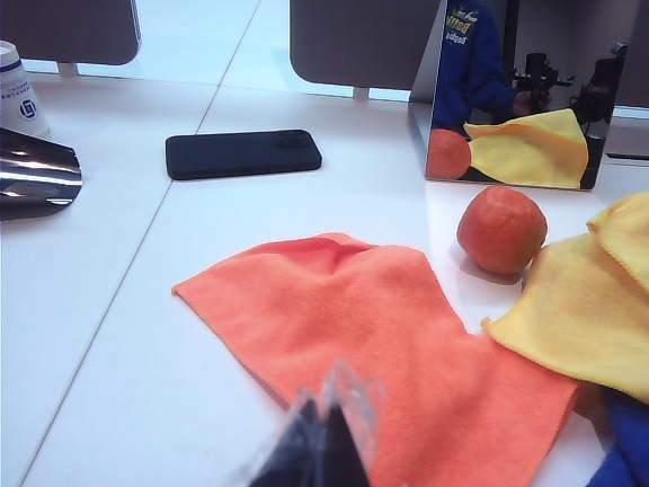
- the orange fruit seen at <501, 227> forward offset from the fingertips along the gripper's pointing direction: 29.0 centimeters
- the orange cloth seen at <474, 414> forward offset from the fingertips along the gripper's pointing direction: 15.6 centimeters
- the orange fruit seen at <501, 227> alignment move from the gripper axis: 11.1 centimeters to the right, 12.5 centimeters down
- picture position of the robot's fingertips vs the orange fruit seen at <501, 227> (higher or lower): lower
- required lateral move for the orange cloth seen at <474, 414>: right
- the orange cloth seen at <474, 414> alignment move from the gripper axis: 7.3 centimeters to the right, 18.2 centimeters down
